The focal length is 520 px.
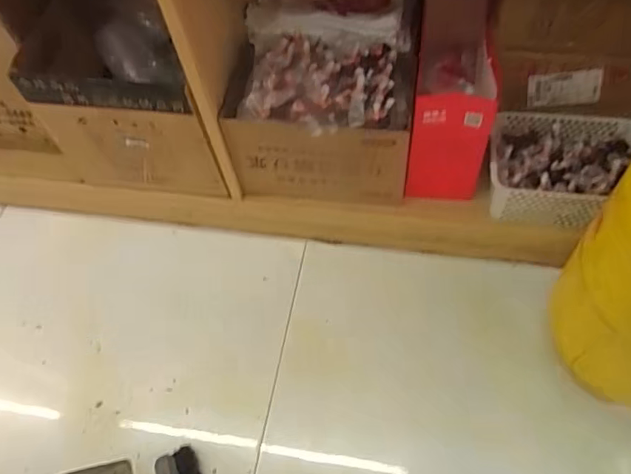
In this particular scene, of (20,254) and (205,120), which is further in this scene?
(20,254)

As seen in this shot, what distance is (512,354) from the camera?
104.6cm

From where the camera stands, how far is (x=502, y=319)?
1.07 m

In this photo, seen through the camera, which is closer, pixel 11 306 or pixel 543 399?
pixel 543 399

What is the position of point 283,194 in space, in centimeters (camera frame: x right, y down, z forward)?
(-6.6, -8.9, 107.7)

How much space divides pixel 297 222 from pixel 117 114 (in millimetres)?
423

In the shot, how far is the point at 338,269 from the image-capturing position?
116.6 cm

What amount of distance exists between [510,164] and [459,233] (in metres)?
0.18

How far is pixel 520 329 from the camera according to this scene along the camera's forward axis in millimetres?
1055

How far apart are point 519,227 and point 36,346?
1.05 metres

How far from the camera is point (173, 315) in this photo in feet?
3.76

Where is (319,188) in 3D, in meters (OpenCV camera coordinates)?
(0.009, -0.099, 1.047)

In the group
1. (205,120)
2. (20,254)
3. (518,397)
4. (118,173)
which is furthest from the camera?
(20,254)

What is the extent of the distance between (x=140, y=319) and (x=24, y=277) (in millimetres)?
308

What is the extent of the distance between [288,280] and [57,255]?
556mm

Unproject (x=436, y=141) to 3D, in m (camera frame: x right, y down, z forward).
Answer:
(0.224, -0.176, 0.945)

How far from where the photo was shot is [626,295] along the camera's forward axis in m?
0.71

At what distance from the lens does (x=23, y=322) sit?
3.807ft

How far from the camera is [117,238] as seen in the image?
1246 millimetres

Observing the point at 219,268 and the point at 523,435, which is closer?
the point at 523,435

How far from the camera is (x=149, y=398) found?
3.416 ft

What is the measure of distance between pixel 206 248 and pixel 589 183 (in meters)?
0.82

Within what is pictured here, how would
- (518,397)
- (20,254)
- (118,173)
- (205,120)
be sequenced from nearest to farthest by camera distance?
(205,120) → (518,397) → (118,173) → (20,254)
